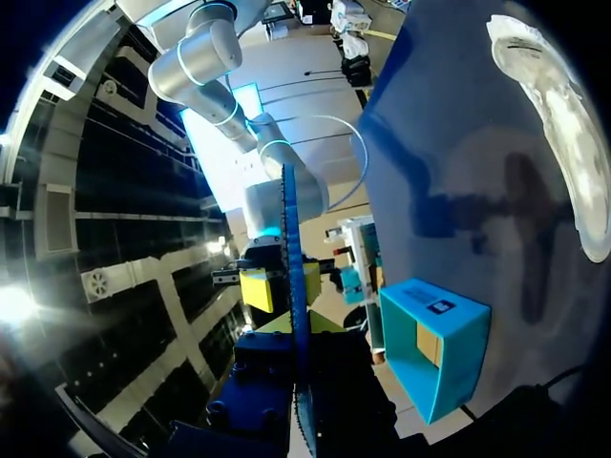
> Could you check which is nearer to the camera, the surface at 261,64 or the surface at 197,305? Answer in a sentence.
For the surface at 261,64 versus the surface at 197,305, closer to the camera is the surface at 261,64.
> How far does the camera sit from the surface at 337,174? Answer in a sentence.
From the viewpoint of this photo, the surface at 337,174 is 2.08 meters away.
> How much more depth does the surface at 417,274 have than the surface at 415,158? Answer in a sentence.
The additional distance from the camera to the surface at 417,274, beyond the surface at 415,158, is 0.13 meters.
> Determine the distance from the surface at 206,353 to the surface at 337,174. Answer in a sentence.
The surface at 206,353 and the surface at 337,174 sit about 4.59 meters from each other.
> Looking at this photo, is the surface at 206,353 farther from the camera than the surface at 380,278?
yes
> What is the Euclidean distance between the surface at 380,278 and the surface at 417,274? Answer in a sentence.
A straight line from the surface at 380,278 to the surface at 417,274 would be 1.22 meters long.
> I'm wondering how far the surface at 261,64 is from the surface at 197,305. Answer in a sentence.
The direct distance between the surface at 197,305 and the surface at 261,64 works out to 4.77 meters.
